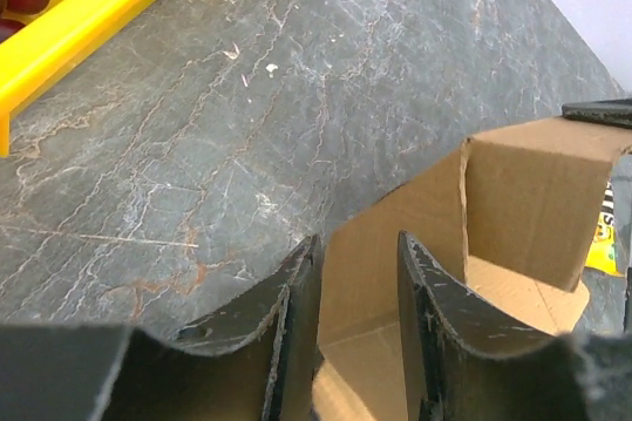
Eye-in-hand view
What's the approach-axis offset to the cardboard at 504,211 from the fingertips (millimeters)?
8 mm

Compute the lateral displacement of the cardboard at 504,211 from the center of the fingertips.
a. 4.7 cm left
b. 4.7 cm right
b

